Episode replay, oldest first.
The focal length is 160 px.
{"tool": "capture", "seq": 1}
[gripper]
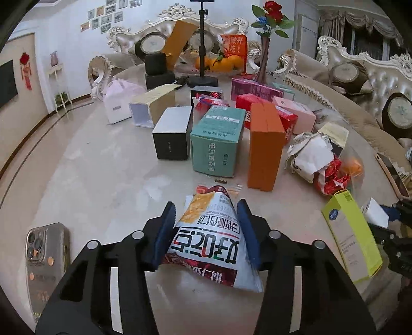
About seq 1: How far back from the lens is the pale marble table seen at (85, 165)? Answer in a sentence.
The camera is 18.4 cm from the pale marble table seen at (85, 165).

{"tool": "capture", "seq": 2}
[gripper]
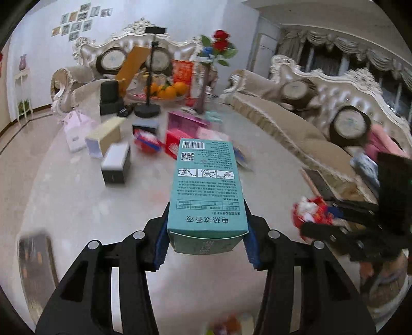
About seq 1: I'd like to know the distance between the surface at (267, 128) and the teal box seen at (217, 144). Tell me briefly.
roughly 4.8 cm

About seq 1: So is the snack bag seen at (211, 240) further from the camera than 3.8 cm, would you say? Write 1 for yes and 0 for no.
1

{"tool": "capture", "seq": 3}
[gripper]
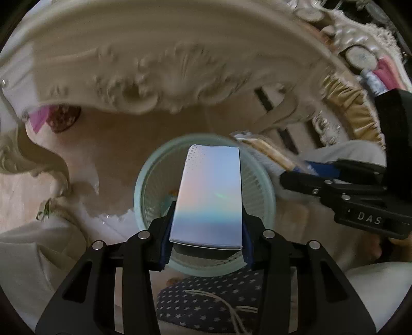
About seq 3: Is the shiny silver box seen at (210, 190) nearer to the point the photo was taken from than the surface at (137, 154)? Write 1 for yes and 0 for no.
1

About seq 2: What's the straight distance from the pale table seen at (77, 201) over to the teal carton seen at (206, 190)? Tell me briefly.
Close to 24.0 cm.

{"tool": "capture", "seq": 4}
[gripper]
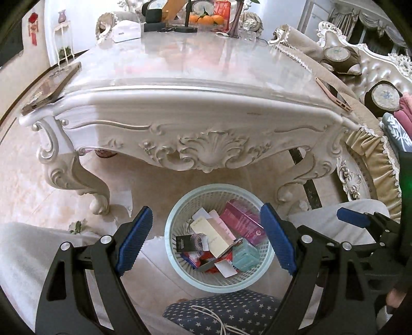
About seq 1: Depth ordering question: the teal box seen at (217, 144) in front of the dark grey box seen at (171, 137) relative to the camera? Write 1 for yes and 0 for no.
1

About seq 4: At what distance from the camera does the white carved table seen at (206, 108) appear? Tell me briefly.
Roughly 19.1 cm.

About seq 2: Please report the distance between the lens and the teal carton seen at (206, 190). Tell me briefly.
9.9 cm.

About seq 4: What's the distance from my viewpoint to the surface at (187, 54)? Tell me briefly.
23.0 cm, roughly.

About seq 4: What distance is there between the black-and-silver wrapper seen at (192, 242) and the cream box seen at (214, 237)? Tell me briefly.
Close to 5.4 cm.

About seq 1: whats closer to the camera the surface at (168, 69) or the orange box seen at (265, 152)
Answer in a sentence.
The orange box seen at (265, 152) is closer.

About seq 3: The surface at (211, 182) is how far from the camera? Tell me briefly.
Around 10.1 cm.

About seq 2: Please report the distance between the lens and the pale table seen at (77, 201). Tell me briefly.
Roughly 19.5 cm.

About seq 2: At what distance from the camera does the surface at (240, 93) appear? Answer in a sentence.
It's 135.8 cm away.

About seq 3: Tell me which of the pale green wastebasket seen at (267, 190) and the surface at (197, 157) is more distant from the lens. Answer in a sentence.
The pale green wastebasket seen at (267, 190) lies farther out.

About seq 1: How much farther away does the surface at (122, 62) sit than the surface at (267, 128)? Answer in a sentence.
Depth difference is 107.3 cm.

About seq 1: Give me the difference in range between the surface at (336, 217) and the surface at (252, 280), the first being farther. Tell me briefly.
Looks like 3.9 cm.

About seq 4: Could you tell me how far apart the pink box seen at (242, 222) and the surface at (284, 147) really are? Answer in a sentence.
My estimate is 20.5 cm.

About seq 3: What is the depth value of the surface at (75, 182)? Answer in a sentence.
It's 38.6 cm away.

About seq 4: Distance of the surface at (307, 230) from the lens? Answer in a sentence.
I'd say 12.0 cm.

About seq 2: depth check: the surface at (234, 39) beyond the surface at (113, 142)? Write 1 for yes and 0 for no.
1

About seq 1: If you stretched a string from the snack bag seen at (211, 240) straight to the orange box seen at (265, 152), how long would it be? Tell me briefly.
About 8.4 cm.

